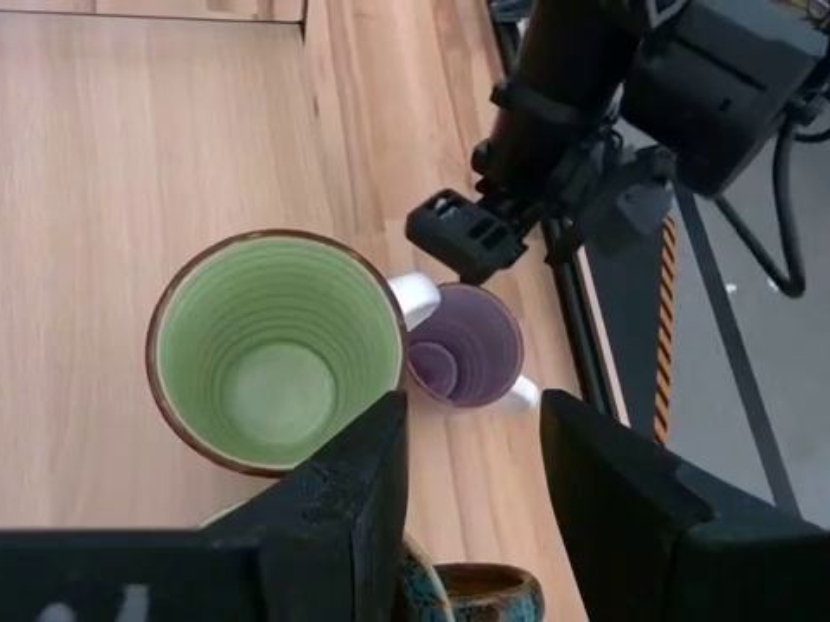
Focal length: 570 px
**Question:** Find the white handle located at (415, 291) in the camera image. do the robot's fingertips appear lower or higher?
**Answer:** lower

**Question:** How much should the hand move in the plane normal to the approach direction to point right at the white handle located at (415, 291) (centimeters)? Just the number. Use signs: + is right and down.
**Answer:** -1.6, 2.7

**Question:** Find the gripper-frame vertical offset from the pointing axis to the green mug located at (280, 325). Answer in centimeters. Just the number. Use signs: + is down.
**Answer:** 3.7

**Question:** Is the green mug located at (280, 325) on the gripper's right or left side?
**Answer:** left

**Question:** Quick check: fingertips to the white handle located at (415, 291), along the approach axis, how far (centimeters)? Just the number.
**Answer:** 15.7

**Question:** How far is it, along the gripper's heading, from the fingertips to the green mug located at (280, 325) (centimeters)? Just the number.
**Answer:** 13.8

